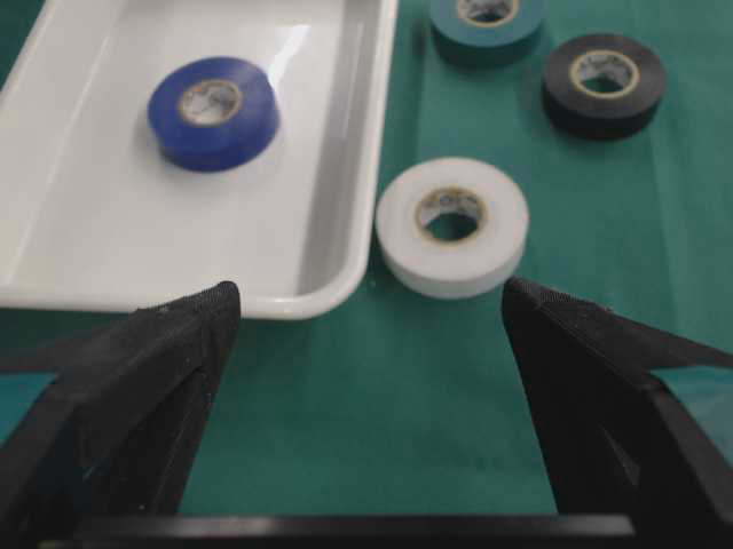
> What's the distance to the spot at pixel (714, 358) from the camera position?
10.8cm
> Tell me the distance between the camera and the spot at pixel (40, 332).
38.1cm
> How far from the camera would you say the spot at pixel (289, 348) is?
35.9cm
> Which of the spot at pixel (201, 404) and the spot at pixel (372, 66) is at the greater distance from the camera?
the spot at pixel (372, 66)
> What's the range from the camera to the spot at pixel (661, 47)?
43.8cm
> If you measured straight from the spot at pixel (289, 348) to the spot at pixel (714, 358) with a ruler, what would you get?
26.7cm
> Has the spot at pixel (141, 434) got more than 8cm of space between it and the camera?
yep
